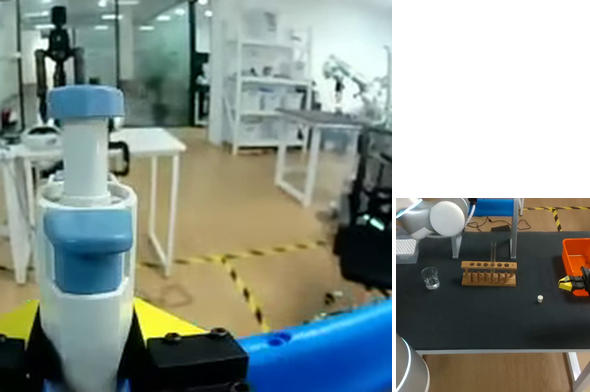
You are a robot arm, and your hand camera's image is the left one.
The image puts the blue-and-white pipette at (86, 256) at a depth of 0.08 m.
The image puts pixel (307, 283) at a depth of 2.00 m.
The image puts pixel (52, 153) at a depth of 1.42 m.
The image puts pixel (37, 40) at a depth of 4.60 m.
